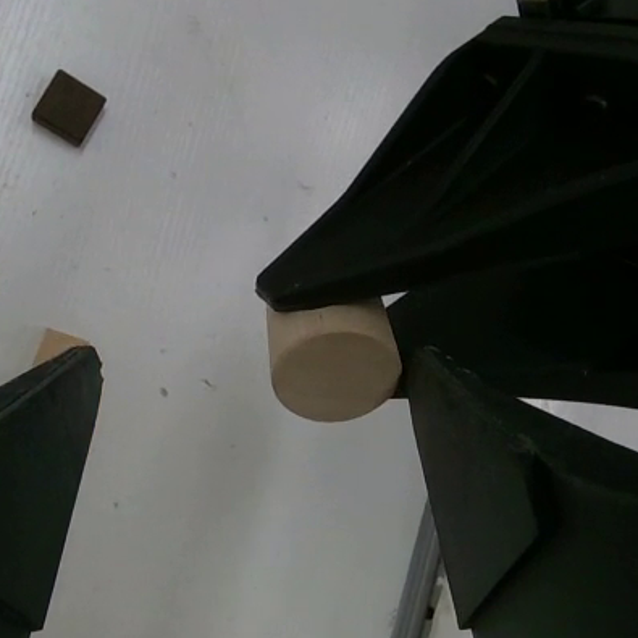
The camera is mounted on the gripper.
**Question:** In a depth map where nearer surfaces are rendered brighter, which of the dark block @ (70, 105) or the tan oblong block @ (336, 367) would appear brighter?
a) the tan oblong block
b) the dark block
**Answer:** a) the tan oblong block

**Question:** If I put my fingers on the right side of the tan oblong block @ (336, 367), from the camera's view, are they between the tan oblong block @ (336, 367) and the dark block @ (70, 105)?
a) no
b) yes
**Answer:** a) no

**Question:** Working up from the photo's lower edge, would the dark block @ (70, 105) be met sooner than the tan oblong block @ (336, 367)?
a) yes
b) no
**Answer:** b) no

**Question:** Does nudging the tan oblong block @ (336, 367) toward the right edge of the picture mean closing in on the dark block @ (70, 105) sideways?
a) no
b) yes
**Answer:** a) no

